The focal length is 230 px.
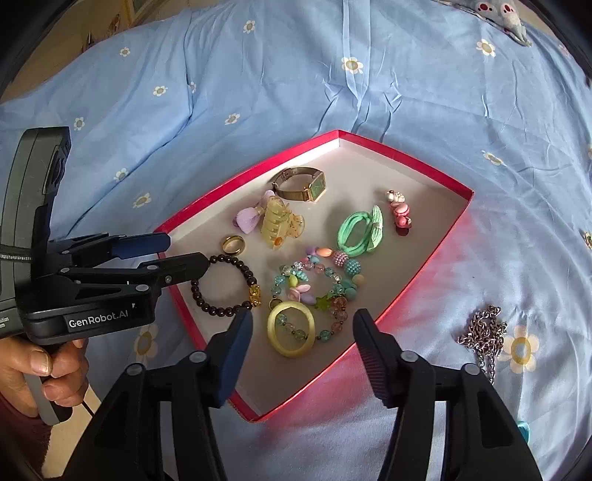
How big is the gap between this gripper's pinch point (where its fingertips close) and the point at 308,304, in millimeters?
36

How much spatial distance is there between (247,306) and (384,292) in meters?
0.10

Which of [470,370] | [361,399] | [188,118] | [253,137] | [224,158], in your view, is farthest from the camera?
[188,118]

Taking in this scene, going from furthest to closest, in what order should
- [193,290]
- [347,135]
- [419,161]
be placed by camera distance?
[347,135] > [419,161] > [193,290]

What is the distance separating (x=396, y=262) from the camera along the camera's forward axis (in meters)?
0.18

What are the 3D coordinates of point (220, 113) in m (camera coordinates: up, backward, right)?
(0.399, -0.527, -0.226)

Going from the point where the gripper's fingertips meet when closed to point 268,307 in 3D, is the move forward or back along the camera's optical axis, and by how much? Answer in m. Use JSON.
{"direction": "forward", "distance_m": 0.039}

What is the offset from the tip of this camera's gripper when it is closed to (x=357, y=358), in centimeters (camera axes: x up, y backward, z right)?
(-3.1, -0.4, 3.6)

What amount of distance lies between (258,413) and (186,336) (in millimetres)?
87

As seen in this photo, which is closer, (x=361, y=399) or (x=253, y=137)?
(x=361, y=399)

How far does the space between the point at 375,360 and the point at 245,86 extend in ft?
2.12

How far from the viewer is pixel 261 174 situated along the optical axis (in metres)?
0.26

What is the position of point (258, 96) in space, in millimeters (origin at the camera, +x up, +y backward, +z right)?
(391, -461, -106)

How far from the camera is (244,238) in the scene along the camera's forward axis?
0.713 feet

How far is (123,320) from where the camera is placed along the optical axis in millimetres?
82

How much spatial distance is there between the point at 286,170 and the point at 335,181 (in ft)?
0.20

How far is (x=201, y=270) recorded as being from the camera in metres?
0.15

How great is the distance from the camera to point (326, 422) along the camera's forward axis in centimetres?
10.9

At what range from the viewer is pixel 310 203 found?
23.8 cm

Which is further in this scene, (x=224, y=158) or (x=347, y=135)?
(x=224, y=158)

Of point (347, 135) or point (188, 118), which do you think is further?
point (188, 118)

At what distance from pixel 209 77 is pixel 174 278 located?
70.7cm

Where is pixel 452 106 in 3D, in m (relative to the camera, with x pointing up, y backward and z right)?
(0.282, -0.294, 0.291)

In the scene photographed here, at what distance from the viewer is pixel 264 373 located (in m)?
0.14

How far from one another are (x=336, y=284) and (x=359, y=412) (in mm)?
92

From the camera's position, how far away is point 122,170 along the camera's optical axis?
0.46 meters

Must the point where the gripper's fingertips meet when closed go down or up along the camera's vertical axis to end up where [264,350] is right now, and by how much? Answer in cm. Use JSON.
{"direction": "down", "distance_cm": 3.0}
